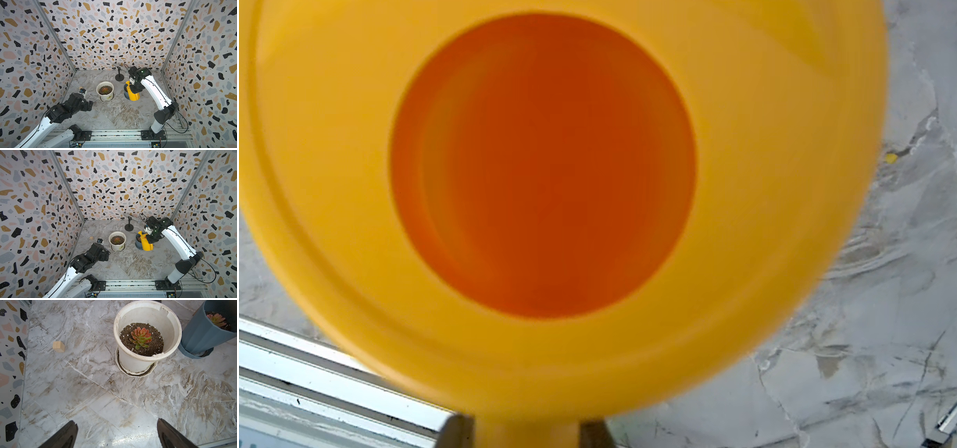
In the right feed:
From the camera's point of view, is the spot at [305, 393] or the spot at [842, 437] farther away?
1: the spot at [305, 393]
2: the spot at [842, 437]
2
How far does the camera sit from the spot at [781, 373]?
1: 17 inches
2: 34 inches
1
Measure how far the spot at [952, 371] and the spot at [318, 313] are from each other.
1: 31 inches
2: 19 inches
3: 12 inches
2
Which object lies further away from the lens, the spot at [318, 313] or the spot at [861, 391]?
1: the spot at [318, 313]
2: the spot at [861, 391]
2
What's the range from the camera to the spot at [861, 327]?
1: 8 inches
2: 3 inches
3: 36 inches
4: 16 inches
4
